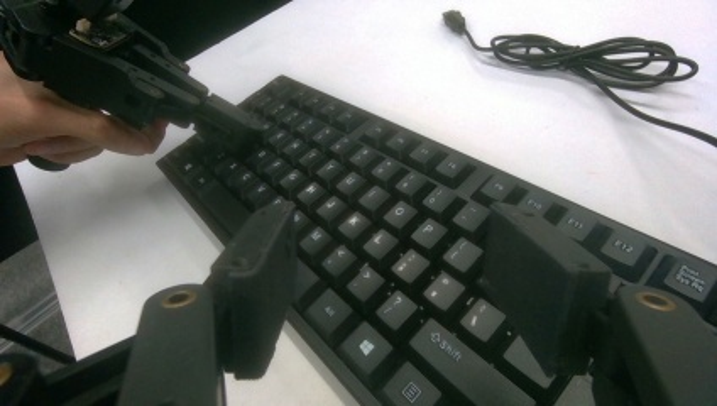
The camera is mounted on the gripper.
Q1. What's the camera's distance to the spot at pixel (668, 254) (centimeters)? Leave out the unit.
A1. 14.1

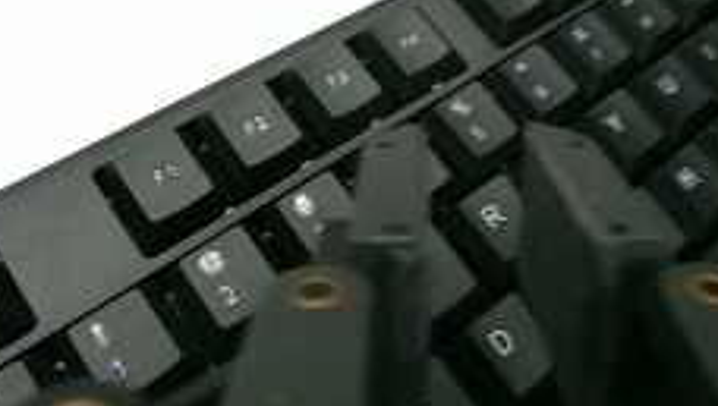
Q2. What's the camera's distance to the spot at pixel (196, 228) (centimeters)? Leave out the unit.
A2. 12.5

